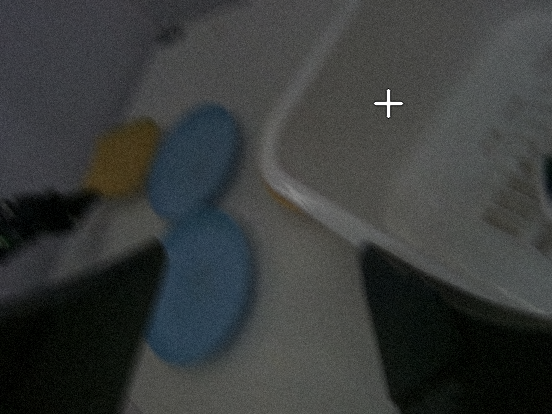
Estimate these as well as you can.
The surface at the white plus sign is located 7.1 inches from the end effector's fingertips.
